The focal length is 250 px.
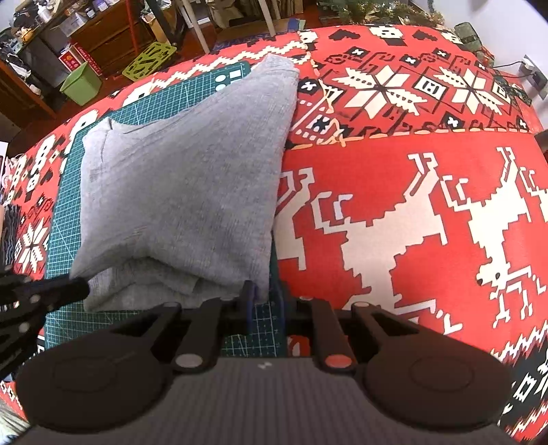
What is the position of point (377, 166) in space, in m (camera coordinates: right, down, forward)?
(0.095, -0.049, 0.193)

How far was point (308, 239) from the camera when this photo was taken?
18.8 cm

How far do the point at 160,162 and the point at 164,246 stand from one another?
0.09m

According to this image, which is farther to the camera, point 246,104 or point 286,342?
point 246,104

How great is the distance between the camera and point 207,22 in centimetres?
131.0

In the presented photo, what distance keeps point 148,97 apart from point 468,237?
0.40m

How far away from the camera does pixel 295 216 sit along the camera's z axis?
19.6 centimetres

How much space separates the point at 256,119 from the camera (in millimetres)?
216

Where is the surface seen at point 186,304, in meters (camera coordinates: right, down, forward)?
(-0.058, 0.060, 0.179)

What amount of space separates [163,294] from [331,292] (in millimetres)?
128

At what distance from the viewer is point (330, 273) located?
0.18 metres

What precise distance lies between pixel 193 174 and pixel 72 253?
0.610 ft

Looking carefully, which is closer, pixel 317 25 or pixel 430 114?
pixel 430 114

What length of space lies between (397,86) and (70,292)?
0.36 m

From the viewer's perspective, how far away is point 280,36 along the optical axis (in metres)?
0.29

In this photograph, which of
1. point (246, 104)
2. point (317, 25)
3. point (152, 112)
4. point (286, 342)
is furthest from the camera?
point (317, 25)

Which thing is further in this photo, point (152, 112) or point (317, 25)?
point (317, 25)

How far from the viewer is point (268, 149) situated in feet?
0.67

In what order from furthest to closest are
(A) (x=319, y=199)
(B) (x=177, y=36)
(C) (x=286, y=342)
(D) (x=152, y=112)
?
(B) (x=177, y=36)
(D) (x=152, y=112)
(A) (x=319, y=199)
(C) (x=286, y=342)

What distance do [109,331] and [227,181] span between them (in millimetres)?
150

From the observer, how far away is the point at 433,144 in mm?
187

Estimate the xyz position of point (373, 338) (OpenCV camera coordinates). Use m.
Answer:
(0.032, 0.033, 0.063)

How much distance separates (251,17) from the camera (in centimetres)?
115.6
